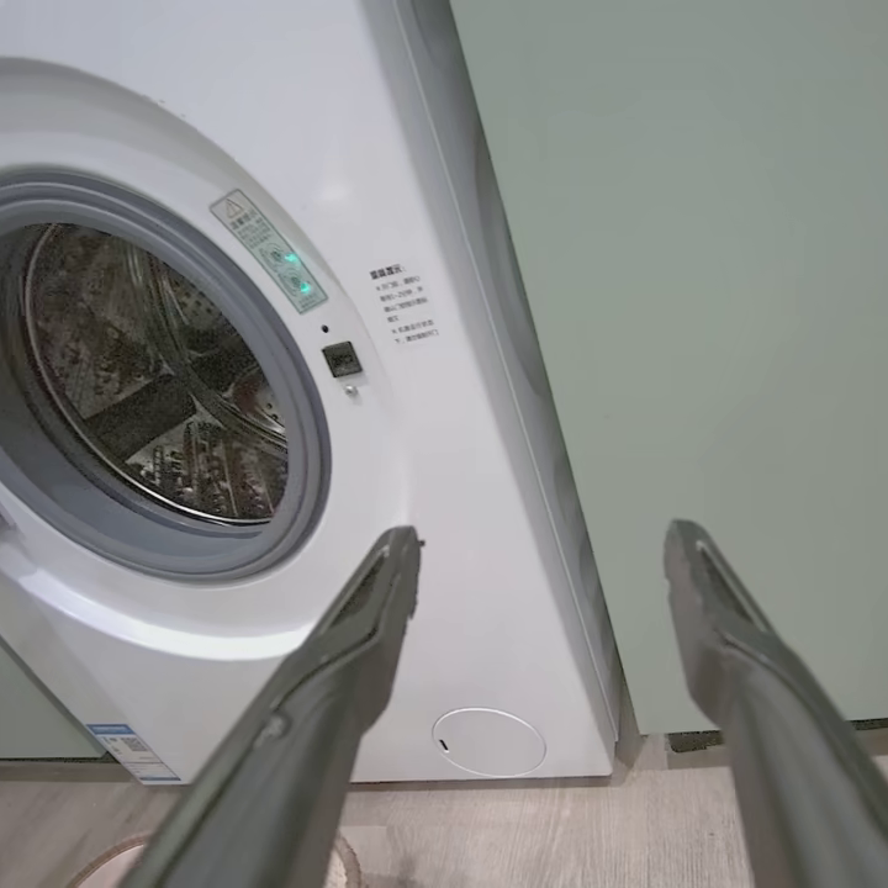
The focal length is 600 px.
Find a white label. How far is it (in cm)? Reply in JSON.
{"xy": [397, 281], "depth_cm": 36.4}
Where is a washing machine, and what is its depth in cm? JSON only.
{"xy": [260, 310], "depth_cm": 40.4}
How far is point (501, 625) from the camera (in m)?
0.503
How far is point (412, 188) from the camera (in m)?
0.337
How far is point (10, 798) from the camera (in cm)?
81.3
